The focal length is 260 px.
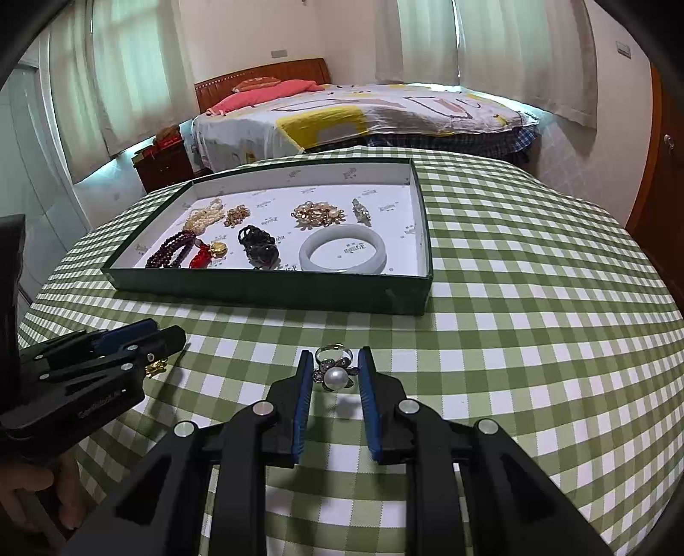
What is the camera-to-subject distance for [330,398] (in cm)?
13.5

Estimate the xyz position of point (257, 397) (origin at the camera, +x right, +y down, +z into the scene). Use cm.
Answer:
(-4.4, 6.0, 13.9)

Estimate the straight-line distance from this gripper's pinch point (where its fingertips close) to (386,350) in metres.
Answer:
0.037

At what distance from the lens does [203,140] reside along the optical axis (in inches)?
52.20

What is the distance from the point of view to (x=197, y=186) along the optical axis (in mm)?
350

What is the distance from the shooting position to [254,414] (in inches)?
2.81

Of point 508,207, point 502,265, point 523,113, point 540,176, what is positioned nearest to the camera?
point 502,265

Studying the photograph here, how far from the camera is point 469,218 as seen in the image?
23.8 centimetres

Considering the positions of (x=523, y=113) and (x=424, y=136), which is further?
(x=523, y=113)

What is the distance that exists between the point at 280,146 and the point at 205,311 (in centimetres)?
44.4

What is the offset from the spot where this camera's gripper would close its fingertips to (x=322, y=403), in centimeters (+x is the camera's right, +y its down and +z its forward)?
(-0.7, 2.3, 0.4)

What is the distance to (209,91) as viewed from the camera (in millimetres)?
1639

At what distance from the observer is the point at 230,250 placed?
24.3 cm

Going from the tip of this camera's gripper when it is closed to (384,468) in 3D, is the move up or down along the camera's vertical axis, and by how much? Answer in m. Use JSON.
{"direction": "down", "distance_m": 0.048}

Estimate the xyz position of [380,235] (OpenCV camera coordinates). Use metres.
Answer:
(0.042, -0.053, 0.228)

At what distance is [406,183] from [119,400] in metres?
0.338

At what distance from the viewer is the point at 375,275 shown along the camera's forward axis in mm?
144

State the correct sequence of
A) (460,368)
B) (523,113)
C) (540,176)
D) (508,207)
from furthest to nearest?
(540,176)
(523,113)
(508,207)
(460,368)

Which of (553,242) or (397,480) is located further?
(553,242)

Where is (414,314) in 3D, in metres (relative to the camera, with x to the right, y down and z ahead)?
(0.052, 0.013, 0.165)

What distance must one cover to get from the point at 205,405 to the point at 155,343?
5.0 centimetres

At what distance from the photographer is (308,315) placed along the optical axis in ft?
0.581

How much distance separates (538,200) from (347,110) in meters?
0.462

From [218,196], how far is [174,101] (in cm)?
225.3

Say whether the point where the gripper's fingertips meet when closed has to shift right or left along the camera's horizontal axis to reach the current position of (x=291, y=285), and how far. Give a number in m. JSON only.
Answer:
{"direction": "left", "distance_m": 0.028}

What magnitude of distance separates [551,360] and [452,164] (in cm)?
39.8

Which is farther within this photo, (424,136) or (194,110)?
(194,110)
